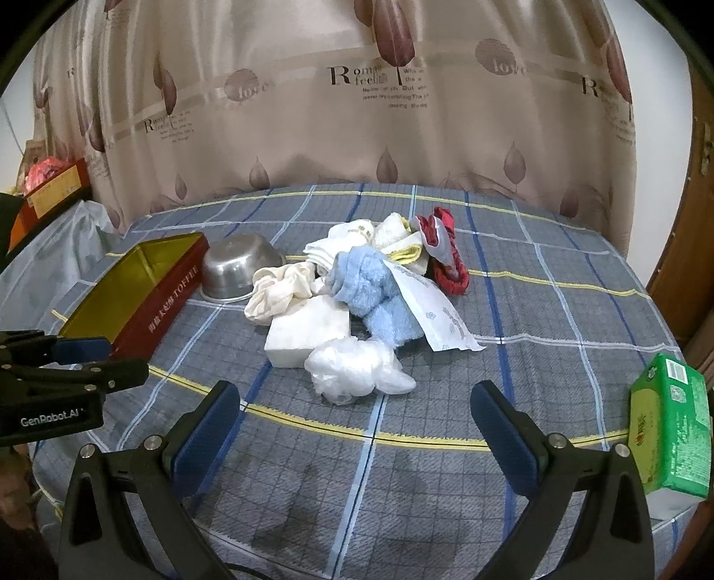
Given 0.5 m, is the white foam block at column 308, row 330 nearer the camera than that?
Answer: yes
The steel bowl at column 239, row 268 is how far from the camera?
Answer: Its depth is about 0.306 m.
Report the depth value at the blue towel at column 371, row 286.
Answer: It's about 0.231 m away.
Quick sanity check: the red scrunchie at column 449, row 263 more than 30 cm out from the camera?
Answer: no
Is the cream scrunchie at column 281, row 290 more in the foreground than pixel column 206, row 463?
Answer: no
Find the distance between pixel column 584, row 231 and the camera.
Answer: It's 0.411 m away.
